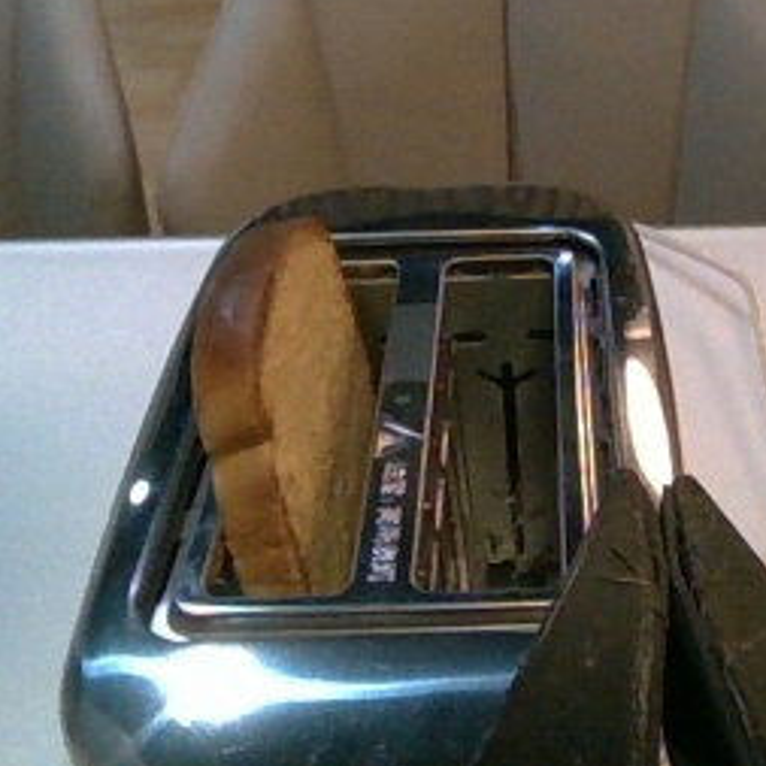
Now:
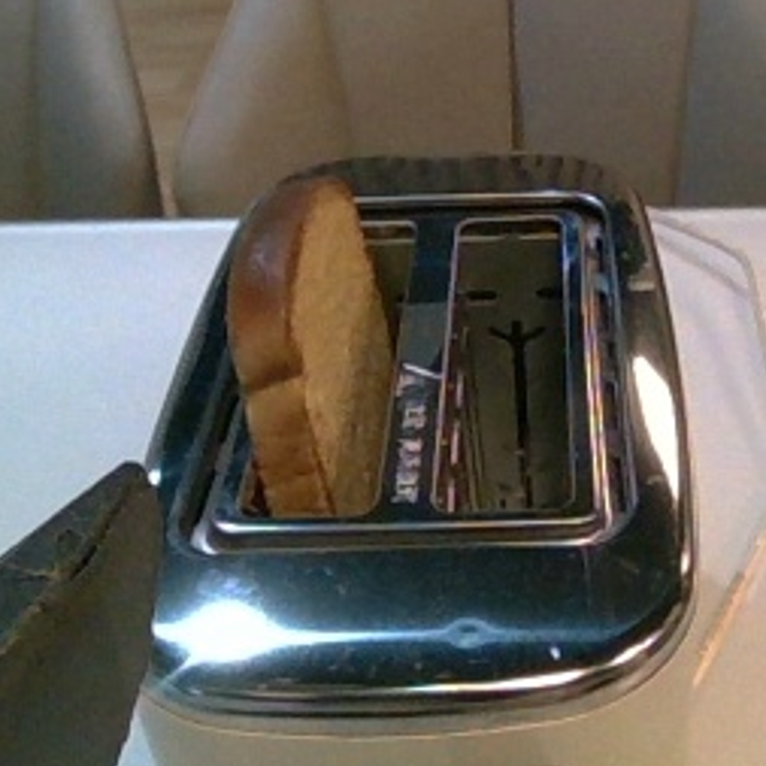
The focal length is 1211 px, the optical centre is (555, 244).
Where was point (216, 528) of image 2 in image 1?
[178, 609]
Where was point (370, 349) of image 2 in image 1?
[351, 398]
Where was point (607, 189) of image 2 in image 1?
[602, 224]
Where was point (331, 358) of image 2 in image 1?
[306, 416]
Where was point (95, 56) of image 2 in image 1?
[79, 66]
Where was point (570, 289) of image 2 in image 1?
[562, 334]
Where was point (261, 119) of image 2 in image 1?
[249, 132]
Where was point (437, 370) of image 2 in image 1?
[419, 428]
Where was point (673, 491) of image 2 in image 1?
hidden
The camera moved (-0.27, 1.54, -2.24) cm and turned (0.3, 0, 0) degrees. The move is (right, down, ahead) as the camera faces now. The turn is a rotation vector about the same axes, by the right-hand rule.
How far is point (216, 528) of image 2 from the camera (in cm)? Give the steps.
In image 1: (178, 609)
Lens distortion: small
With the camera's turn undone = (178, 609) rotated by (-0.3, 0, 0) degrees = (177, 616)
Disparity in y = 616 - 528 = 88 px
Pixels from centre = 616 - 244 = 372 px
Depth = (focal length × move down - pixels from centre × move ahead) / disparity = (1211 × 1.54 - 372 × (-2.24)) / 88 = (1864.94 - (-833.28)) / 88 = 2698.22 / 88 = 30.7 cm
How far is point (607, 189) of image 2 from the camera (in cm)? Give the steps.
In image 1: (602, 224)
Lens distortion: small
With the camera's turn undone = (602, 224) rotated by (-0.3, 0, 0) degrees = (602, 230)
Disparity in y = 230 - 189 = 41 px
Pixels from centre = 230 - 244 = -14 px
Depth = (focal length × move down - pixels from centre × move ahead) / disparity = (1211 × 1.54 - (-14) × (-2.24)) / 41 = (1864.94 - 31.36) / 41 = 1833.58 / 41 = 44.7 cm
